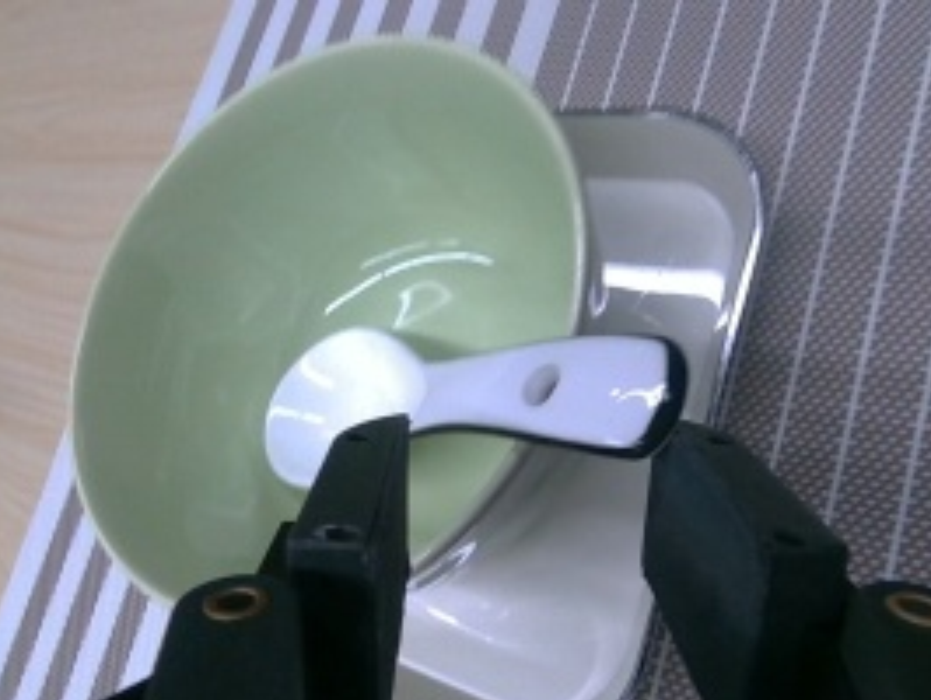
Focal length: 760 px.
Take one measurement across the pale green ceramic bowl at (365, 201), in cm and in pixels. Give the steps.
True span ≈ 12.1 cm
Opposite edges: (79, 456), (545, 109)
Span in pixels = √((545 − 79)² + (456 − 109)²) = 581 px
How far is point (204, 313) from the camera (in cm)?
19.0
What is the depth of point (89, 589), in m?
0.251
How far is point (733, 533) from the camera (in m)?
0.076
